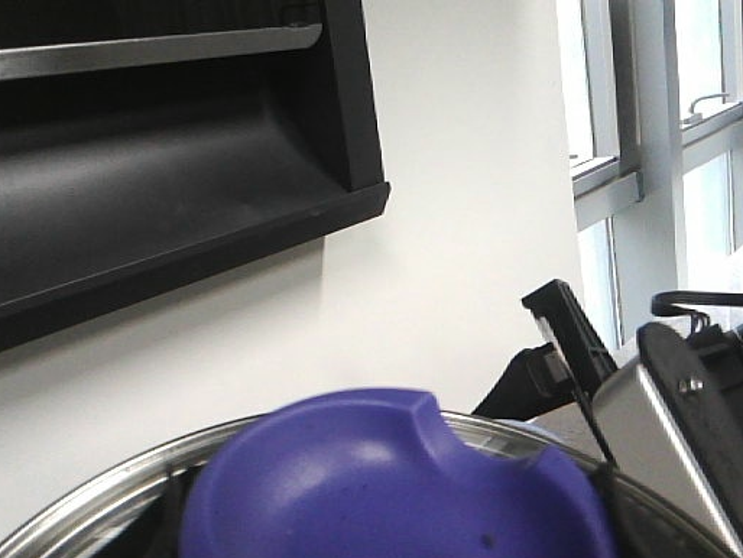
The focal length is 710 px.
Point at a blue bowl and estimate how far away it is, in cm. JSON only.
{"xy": [366, 555], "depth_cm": 9.2}
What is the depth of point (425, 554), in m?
0.092
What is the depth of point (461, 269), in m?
0.688
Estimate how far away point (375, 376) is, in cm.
61.4
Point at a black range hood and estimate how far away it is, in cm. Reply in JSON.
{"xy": [132, 151], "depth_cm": 40.9}
